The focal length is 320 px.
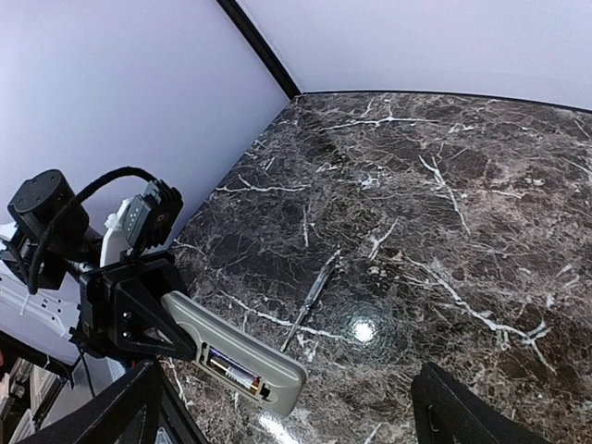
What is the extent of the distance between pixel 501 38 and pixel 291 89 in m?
0.605

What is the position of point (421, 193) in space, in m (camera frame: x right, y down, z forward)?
(0.192, -0.042, 0.427)

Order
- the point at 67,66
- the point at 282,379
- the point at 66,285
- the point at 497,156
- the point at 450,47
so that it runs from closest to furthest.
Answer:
the point at 282,379 < the point at 497,156 < the point at 450,47 < the point at 67,66 < the point at 66,285

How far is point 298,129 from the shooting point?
0.716 m

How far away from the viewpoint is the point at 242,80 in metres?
0.789

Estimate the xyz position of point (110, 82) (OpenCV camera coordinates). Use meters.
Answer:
(-0.392, -0.310, 0.581)

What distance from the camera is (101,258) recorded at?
238 mm

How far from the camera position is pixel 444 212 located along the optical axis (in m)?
0.389

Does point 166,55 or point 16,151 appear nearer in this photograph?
point 16,151

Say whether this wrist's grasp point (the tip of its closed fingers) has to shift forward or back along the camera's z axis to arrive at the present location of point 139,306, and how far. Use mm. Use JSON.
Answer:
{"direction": "forward", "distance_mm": 127}

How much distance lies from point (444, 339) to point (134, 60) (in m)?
0.777

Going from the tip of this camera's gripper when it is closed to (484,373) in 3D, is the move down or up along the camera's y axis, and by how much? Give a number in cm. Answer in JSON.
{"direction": "down", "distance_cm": 9.9}

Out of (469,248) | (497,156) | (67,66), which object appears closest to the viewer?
(469,248)

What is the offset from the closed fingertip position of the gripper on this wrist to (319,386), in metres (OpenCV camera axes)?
(0.038, 0.142, 0.248)

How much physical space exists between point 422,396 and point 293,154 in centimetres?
61.4

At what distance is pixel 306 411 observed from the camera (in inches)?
12.95

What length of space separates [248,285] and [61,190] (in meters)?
0.336

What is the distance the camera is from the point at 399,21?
0.482 meters

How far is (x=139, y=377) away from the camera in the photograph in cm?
7.9

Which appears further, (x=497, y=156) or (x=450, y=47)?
(x=450, y=47)

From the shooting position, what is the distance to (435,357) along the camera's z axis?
291mm

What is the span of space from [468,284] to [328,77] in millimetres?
620

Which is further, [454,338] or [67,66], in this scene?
[67,66]

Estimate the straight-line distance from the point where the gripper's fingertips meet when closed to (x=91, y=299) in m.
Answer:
0.202

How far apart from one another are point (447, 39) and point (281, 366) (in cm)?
56.4

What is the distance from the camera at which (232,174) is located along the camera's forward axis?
0.760 m

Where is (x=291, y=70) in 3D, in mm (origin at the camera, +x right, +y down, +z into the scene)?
(12, -425, 818)
